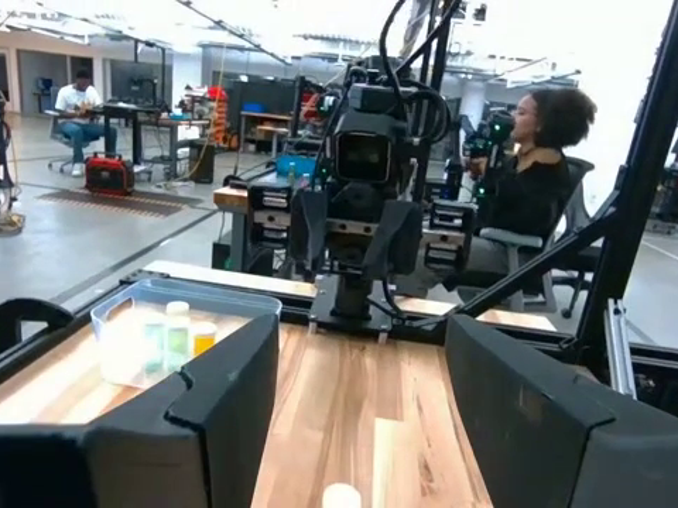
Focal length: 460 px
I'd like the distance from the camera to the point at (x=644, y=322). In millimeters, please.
3010 mm.
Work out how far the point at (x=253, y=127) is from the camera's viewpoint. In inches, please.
195 in.
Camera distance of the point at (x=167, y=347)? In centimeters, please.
54 cm.
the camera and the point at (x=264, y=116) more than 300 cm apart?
Yes.
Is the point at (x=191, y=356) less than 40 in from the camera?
Yes.
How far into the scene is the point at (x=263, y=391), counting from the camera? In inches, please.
3 in.
